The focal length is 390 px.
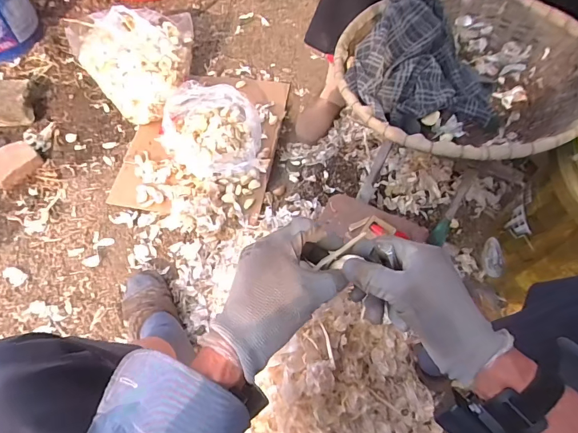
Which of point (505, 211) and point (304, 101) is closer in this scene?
point (505, 211)

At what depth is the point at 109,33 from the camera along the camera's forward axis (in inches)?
39.87

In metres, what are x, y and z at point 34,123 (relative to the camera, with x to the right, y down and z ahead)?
(-0.712, -0.258, 1.095)

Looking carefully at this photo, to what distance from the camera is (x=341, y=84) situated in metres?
0.65

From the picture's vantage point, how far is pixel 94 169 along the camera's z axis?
1011 mm

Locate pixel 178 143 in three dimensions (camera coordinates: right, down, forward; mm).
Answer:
(-277, -182, 983)

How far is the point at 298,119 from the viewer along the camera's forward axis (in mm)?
1122

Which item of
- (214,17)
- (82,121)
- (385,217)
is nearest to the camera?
(385,217)

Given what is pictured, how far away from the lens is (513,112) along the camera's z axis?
721 mm

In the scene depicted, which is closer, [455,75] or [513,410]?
[513,410]

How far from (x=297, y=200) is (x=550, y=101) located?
1.812 feet

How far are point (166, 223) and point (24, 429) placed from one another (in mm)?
677

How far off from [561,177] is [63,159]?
1.11 metres

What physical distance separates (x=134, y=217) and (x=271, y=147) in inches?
15.56

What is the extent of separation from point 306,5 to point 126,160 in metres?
0.91

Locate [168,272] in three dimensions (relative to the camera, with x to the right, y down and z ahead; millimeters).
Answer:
(-272, 128, 875)

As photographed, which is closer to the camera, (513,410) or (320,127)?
(513,410)

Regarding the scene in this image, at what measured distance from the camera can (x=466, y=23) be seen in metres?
0.83

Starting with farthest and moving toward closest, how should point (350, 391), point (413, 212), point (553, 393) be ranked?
point (413, 212) > point (350, 391) > point (553, 393)

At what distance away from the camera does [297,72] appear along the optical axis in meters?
1.25

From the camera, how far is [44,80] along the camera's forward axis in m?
1.19

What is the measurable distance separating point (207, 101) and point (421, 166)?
0.61 metres

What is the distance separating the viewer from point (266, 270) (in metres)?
0.31
